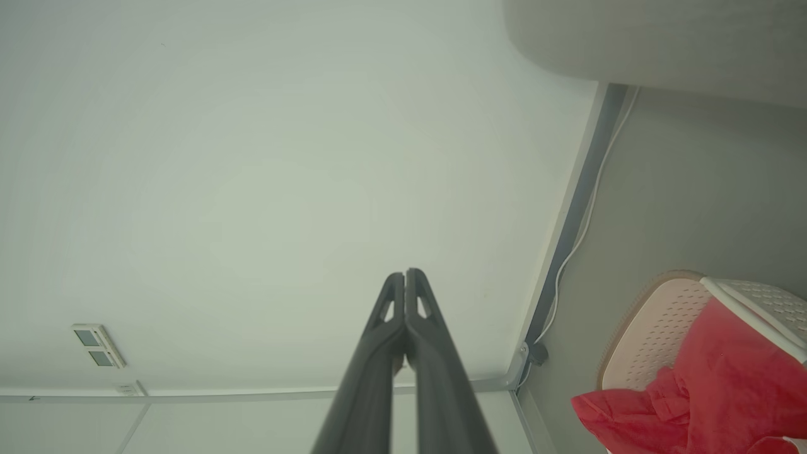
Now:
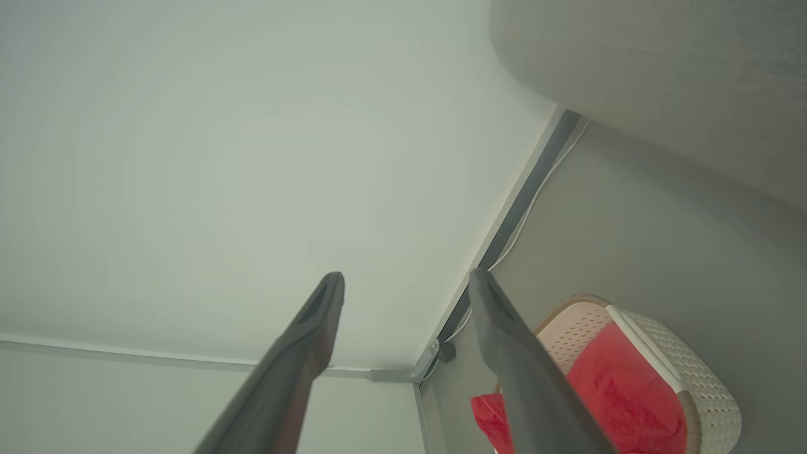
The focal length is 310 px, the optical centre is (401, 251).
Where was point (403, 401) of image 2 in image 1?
[503, 410]
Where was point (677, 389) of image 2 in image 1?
[801, 359]
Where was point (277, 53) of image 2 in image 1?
[321, 112]
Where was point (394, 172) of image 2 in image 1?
[446, 187]
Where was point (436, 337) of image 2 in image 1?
[523, 339]
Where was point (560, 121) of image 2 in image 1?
[607, 94]
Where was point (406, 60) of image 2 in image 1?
[434, 82]
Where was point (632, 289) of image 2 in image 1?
[733, 253]
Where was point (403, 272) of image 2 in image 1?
[474, 280]
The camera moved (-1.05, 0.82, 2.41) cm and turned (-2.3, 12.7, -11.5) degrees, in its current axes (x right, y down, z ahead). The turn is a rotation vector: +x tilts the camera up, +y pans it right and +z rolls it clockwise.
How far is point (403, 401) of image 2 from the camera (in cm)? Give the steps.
Match in image 1: (503, 410)
Lens distortion: small
Without the rotation = (503, 410) rotated by (2.3, -12.7, 11.5) degrees = (400, 399)
Shift in x = 400 - 403 = -3 px, too small to triangulate
Depth by eye: about 108.1 cm
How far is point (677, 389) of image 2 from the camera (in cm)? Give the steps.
Match in image 1: (801, 359)
Lens distortion: too large to triangulate
Depth by eye: about 29.6 cm
